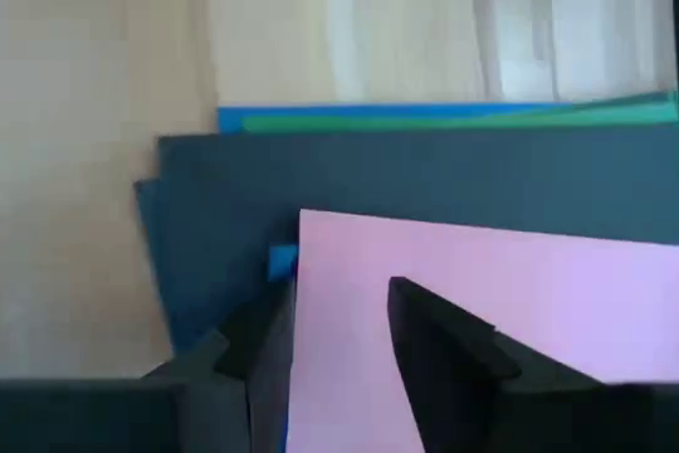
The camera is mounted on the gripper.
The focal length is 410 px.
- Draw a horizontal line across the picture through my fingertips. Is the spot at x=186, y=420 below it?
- Yes.
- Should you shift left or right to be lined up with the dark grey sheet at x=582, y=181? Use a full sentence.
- From the hand's current position, the dark grey sheet at x=582, y=181 is to the right.
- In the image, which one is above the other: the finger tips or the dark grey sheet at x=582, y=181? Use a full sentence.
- The dark grey sheet at x=582, y=181 appears above the finger tips in the image.
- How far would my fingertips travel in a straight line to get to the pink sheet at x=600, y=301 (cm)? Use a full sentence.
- The pink sheet at x=600, y=301 is located 16.3 cm from the end effector's fingertips.
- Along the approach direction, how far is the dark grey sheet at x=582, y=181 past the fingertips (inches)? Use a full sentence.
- Along where the gripper points, the separation between its tips and the dark grey sheet at x=582, y=181 is 3.8 in.
